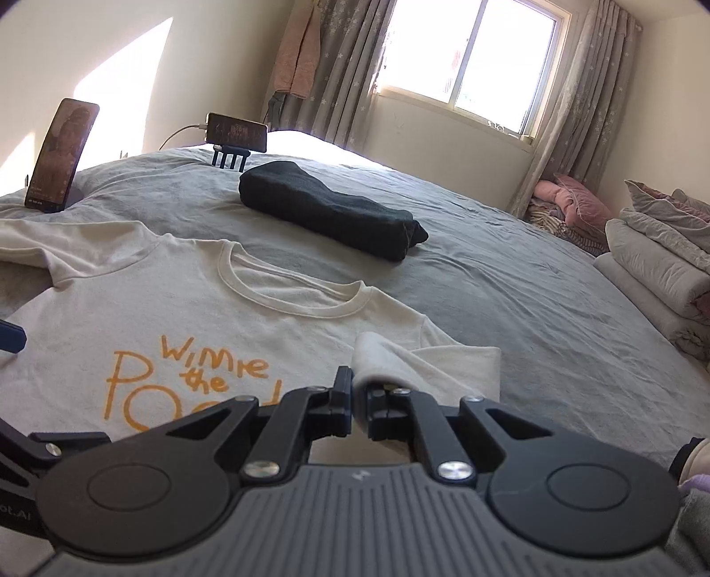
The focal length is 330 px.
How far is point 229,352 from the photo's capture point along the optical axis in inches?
8.43

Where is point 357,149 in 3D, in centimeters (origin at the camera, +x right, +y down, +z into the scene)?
(0.0, -105.6, 223.4)

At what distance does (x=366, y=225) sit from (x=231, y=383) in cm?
29.7

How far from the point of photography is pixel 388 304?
32.3 cm

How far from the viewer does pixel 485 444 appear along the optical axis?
6.7 centimetres

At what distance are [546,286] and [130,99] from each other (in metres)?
1.620

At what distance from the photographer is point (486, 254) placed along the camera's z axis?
0.645 m

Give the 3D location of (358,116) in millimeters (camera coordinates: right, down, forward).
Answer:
(7, -1262, 2083)

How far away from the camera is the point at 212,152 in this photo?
2.433 ft

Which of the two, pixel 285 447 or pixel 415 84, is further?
pixel 415 84

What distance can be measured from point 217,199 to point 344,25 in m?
2.208

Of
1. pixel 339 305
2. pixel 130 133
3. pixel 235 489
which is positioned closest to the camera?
pixel 235 489

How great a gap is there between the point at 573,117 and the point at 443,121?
3.362 feet

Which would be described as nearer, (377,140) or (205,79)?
(205,79)

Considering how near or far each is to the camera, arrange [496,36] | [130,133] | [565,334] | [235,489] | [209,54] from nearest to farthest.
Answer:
[235,489], [565,334], [130,133], [209,54], [496,36]

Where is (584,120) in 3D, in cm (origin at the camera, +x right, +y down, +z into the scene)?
(170.1, -131.2, 178.7)

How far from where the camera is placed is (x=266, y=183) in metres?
0.453

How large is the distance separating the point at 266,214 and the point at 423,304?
264mm

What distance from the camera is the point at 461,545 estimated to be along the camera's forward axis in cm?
3.8

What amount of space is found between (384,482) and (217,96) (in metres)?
2.168

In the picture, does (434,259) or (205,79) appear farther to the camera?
(205,79)

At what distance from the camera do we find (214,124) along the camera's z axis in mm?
611

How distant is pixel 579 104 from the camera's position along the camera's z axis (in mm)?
1726
